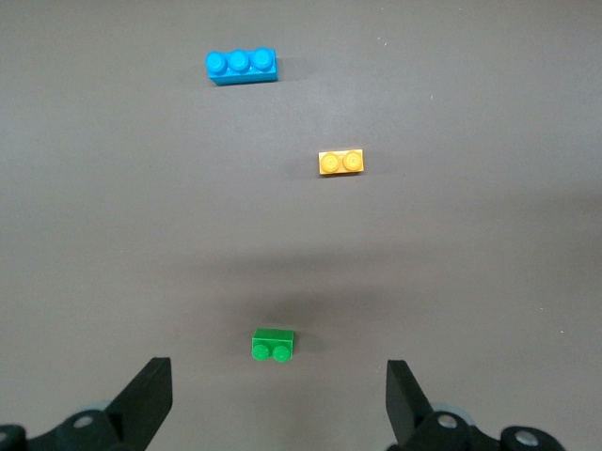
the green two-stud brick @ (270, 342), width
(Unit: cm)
It's about 4.3cm across.
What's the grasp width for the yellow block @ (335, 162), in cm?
roughly 3.3cm
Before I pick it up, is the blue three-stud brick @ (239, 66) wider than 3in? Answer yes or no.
No.
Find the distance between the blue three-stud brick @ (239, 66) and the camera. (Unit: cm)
About 49.1cm from the camera.
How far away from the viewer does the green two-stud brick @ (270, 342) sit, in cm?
The green two-stud brick @ (270, 342) sits about 57.1cm away.
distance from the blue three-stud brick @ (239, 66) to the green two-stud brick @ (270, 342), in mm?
It's about 408mm.
